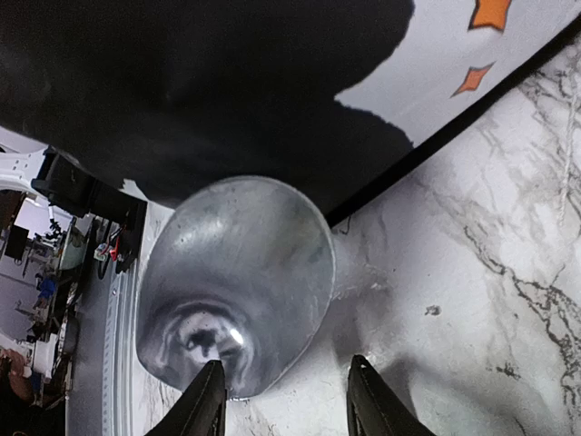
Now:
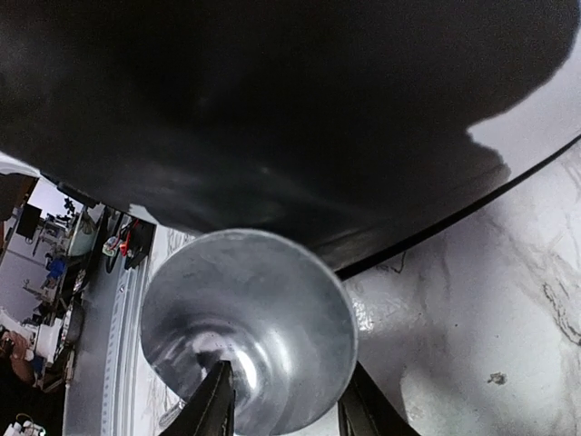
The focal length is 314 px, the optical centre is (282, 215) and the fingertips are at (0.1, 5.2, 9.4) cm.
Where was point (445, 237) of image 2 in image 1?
[381, 200]
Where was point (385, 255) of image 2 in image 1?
[334, 219]
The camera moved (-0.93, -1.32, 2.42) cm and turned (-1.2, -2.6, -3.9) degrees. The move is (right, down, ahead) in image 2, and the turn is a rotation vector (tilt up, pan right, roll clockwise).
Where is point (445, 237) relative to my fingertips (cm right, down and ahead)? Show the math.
Same point in image 1: (381, 200)
Lens distortion: too large to triangulate
Depth ≈ 9.7 cm
Right of the camera ≈ 5.5 cm
Down from the camera ≈ 0.7 cm
From the fingertips = (right, down, depth) - fingertips = (5.5, 0.7, 9.7) - (0.1, 5.2, 9.4) = (5.4, -4.5, 0.3) cm
If I closed now, would that point be between the fingertips? no
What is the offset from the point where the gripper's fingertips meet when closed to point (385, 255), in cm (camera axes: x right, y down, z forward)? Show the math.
Same point in image 1: (334, 219)
Lens distortion: too large to triangulate
Depth ≈ 11.2 cm
Right of the camera = (x - centre x) · depth / focal length = (385 - 282) · 11.2 / 314 = 3.7 cm
Down from the camera = (y - centre y) · depth / focal length = (255 - 215) · 11.2 / 314 = 1.4 cm
From the fingertips = (right, down, depth) - fingertips = (3.7, 1.4, 11.2) - (0.1, 5.2, 9.4) = (3.6, -3.8, 1.8) cm
If I closed now, would that point be between the fingertips? no
